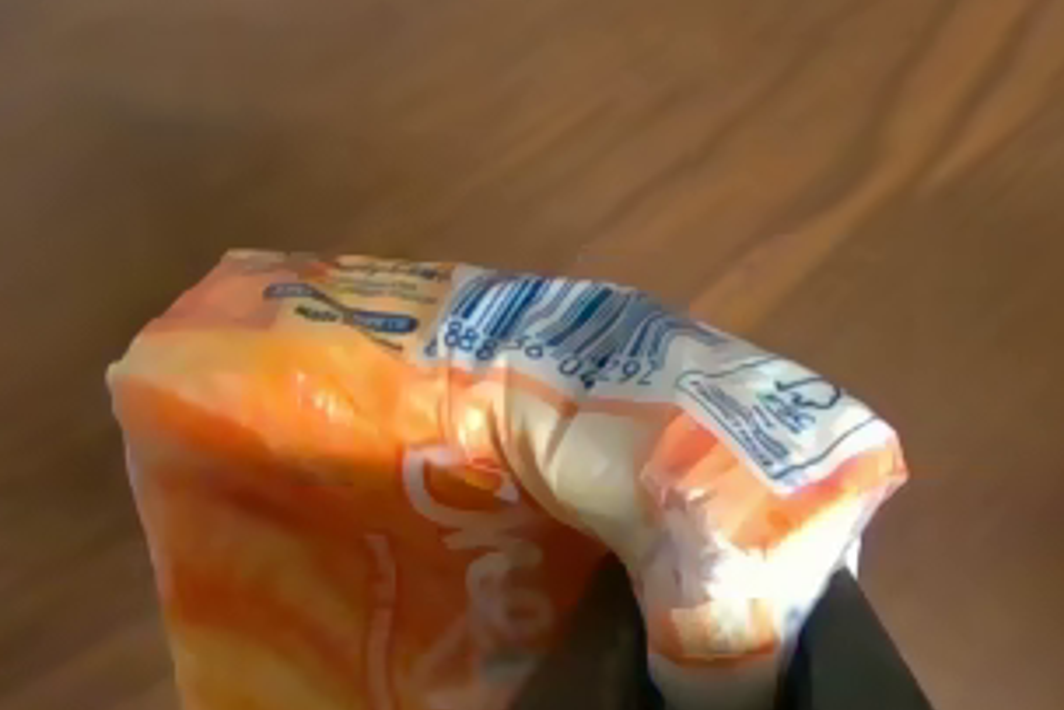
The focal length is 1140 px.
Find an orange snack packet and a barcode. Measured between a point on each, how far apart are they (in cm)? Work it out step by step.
Orange snack packet: at (414, 428), depth ≈ 9.0 cm
Barcode: at (593, 327), depth ≈ 9.6 cm
Difference in the image plane ≈ 1.5 cm
Depth difference = 9.6 - 9.0 = 0.6 cm
Straight-line distance = √(difference in the image plane² + depth difference²) = √(1.5² + 0.6²) = 1.6 cm
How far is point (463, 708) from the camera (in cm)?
9.7
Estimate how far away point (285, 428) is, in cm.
9.2
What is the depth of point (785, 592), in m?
0.077
